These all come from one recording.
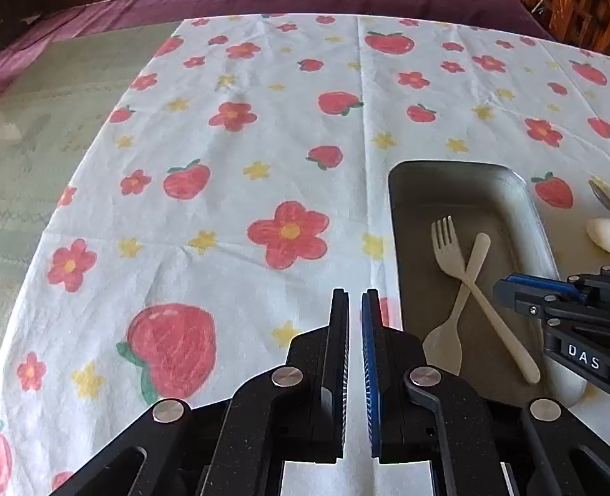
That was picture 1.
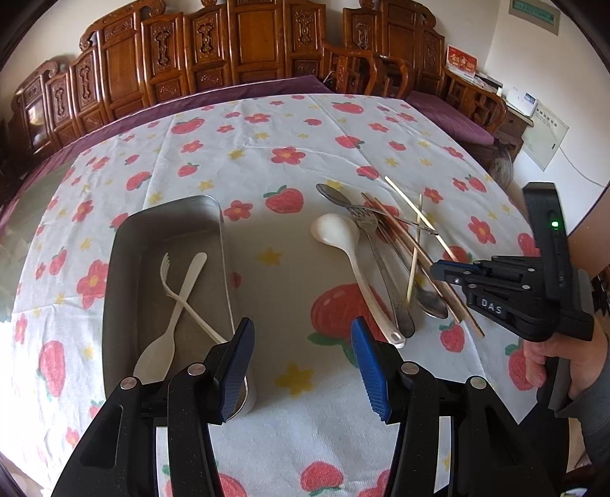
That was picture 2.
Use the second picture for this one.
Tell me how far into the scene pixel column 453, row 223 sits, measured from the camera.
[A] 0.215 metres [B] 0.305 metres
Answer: B
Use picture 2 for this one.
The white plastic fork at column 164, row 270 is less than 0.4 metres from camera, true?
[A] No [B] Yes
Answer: B
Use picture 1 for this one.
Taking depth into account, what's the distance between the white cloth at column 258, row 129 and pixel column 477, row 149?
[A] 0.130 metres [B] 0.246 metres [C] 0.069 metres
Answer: B
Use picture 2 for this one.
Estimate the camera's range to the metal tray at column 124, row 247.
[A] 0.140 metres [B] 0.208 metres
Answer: B
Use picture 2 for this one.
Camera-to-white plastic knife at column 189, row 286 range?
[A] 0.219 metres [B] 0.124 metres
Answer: A
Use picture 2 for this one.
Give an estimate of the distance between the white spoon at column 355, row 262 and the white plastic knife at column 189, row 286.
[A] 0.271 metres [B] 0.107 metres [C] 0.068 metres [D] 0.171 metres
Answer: D
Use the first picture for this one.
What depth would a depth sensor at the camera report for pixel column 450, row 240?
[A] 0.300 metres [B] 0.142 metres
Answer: A
